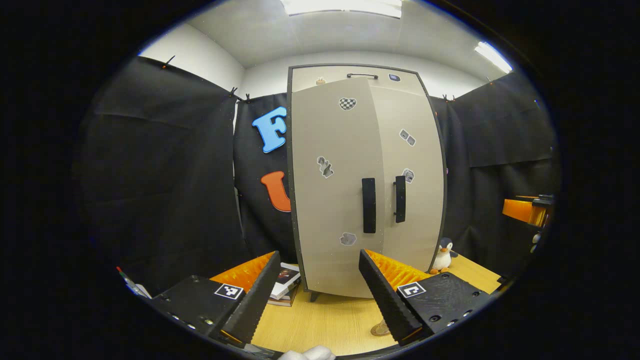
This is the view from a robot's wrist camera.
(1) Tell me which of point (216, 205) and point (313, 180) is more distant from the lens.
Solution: point (216, 205)
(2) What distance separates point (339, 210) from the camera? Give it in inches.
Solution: 15.4
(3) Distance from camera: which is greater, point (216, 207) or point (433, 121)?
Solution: point (216, 207)
